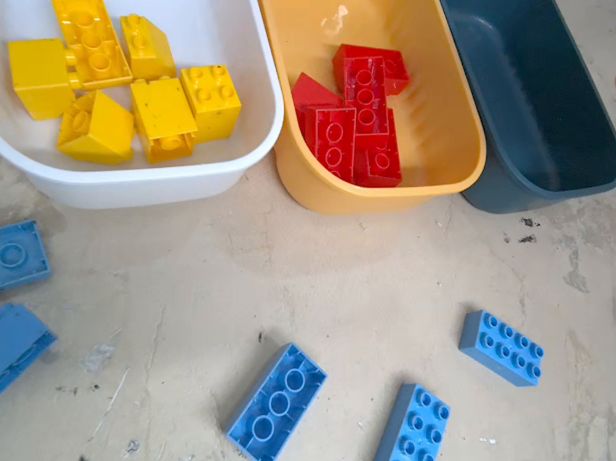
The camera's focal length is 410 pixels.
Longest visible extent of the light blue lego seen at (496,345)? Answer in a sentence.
It's about 70 mm long.

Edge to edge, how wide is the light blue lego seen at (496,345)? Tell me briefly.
Probably around 35 mm.

